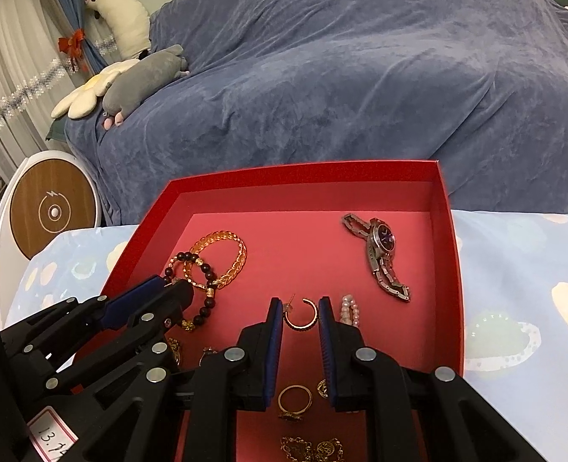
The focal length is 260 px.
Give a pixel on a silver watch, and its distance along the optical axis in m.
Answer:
(379, 250), 0.160 m

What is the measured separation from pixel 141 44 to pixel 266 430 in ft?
5.90

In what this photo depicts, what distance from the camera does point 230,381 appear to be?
6.7 cm

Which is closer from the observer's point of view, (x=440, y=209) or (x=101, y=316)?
(x=101, y=316)

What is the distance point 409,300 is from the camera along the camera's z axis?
142 mm

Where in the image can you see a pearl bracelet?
(350,308)

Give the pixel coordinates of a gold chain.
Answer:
(316, 455)

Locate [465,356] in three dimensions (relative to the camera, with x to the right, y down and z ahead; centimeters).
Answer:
(10.2, 7.1, 10.8)

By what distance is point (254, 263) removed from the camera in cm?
20.4

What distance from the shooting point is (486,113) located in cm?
41.7

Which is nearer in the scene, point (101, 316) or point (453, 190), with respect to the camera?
point (101, 316)

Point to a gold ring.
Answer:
(294, 402)

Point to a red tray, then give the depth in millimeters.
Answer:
(446, 216), 124 millimeters

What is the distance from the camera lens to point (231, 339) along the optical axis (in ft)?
0.55

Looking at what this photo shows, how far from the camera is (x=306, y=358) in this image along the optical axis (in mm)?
144

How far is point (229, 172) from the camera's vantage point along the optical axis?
21.2 centimetres

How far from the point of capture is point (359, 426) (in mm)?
107

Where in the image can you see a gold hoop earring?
(301, 315)

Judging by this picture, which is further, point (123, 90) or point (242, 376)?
point (123, 90)

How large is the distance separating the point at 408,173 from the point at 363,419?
159mm

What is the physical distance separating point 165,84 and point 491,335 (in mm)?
1235

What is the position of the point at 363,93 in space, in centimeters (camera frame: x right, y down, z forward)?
(17.3, -30.9, 50.6)

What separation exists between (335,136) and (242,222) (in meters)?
0.44
